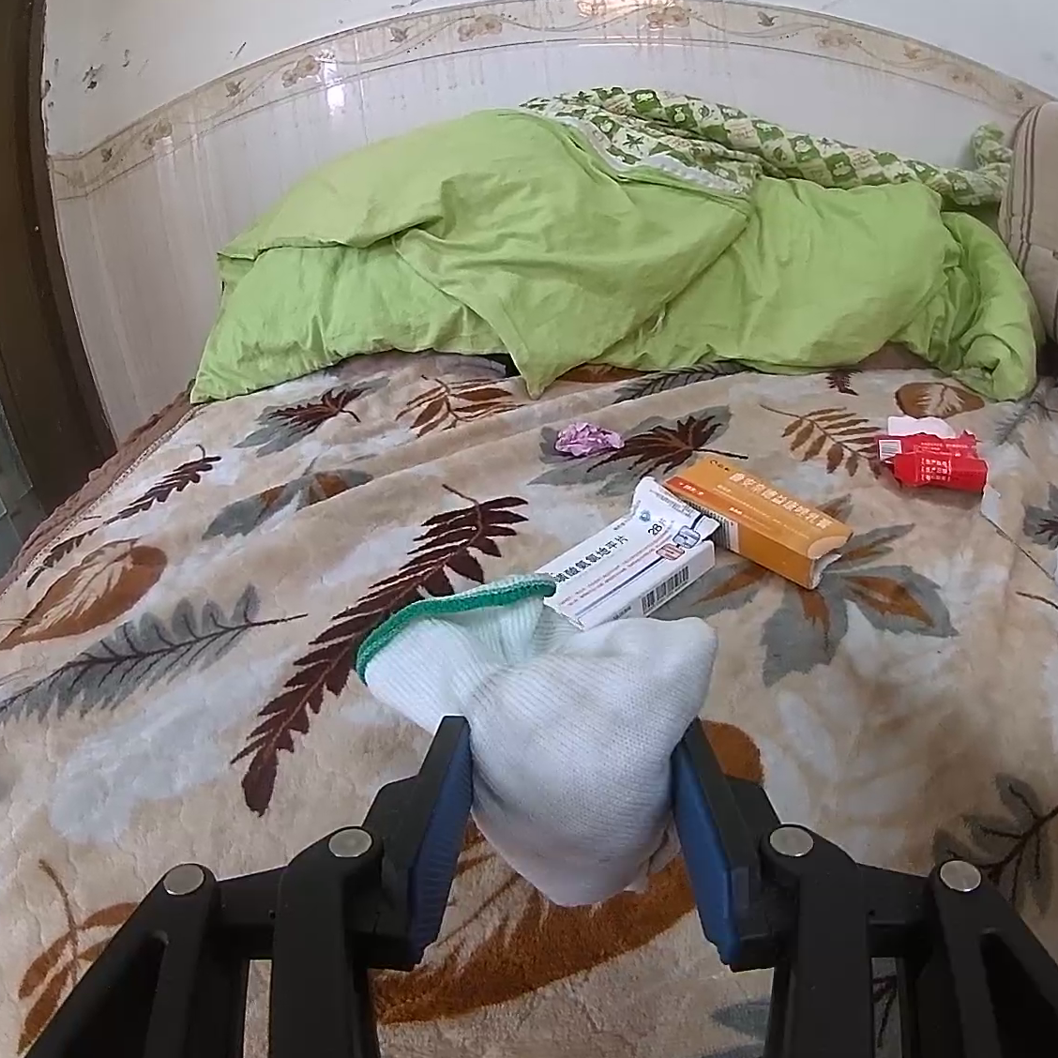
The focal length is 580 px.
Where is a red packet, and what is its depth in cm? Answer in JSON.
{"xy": [932, 460], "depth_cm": 32.5}
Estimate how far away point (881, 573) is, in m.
0.28
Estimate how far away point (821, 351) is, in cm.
55.4
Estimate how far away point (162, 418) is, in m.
0.60
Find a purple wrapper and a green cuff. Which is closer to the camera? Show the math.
Purple wrapper: at (587, 439), depth ≈ 40.2 cm
Green cuff: at (462, 600), depth ≈ 14.7 cm
Compare the depths: 14.7 < 40.2
Answer: green cuff
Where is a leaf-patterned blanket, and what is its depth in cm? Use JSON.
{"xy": [201, 615], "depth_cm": 27.6}
